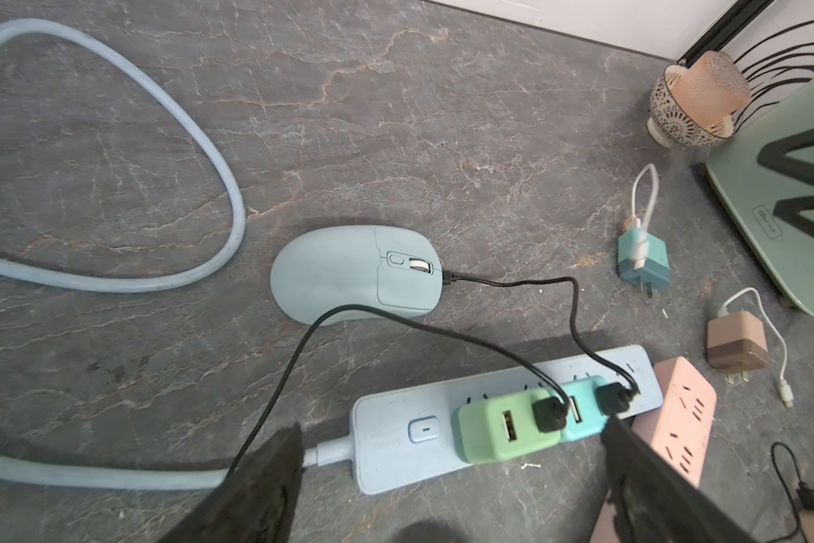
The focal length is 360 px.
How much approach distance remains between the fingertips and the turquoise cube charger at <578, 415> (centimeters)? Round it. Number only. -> 7
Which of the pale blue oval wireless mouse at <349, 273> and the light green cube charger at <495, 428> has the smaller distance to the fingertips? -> light green cube charger
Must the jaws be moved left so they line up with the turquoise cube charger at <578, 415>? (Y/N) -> N
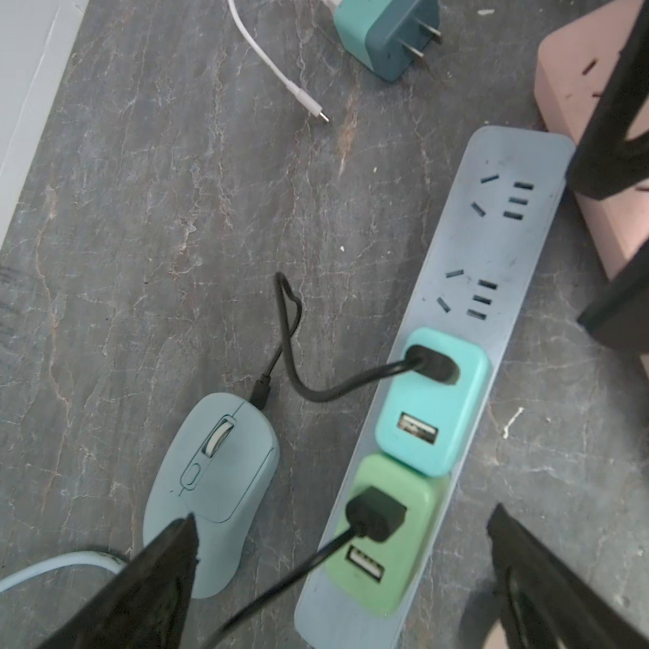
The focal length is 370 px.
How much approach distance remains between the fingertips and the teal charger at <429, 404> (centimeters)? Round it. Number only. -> 3
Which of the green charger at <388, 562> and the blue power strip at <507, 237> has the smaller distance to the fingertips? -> green charger
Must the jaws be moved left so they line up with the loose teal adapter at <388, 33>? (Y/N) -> N
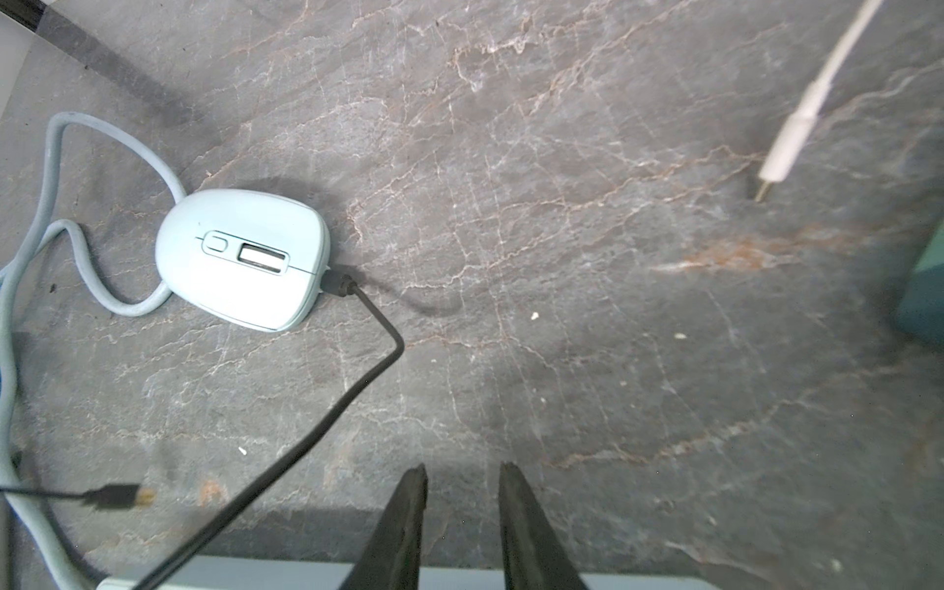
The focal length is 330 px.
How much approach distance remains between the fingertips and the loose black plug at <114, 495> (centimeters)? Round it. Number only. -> 5
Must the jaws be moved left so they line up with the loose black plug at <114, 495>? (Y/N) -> Y
